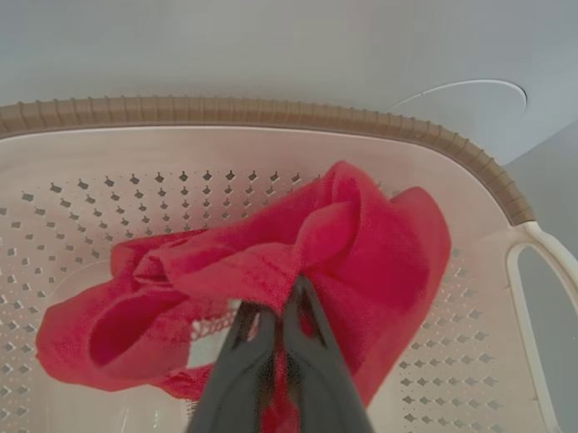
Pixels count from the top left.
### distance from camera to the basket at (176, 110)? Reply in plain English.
8.0 inches or so.

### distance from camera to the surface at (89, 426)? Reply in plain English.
9.7 inches or so.

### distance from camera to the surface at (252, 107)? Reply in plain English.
8.3 inches or so.

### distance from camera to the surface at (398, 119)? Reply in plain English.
8.3 inches or so.

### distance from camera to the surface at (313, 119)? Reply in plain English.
8.4 inches or so.

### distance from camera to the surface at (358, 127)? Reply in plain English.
8.5 inches or so.

